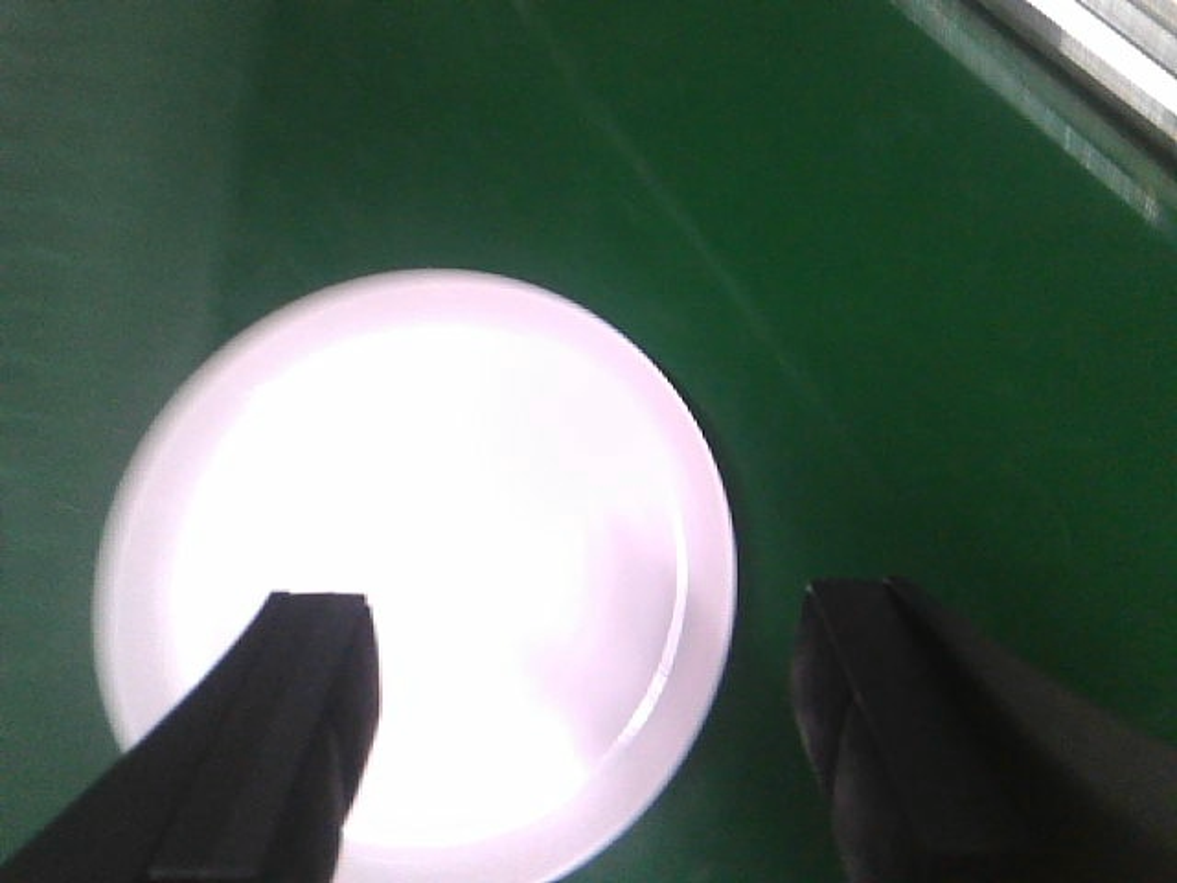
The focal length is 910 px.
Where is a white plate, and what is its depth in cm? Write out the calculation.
Pixel: (438, 442)
Edges: (168, 408), (691, 742)
Apparent span = √((691 - 168)² + (742 - 408)²) = 621 px
True span ≈ 19.9 cm
Distance = focal length × true span / apparent span = 910 × 19.9 / 621 = 29.2 cm
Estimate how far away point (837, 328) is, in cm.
29.7
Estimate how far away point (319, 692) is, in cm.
9.1
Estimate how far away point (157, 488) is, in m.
0.292
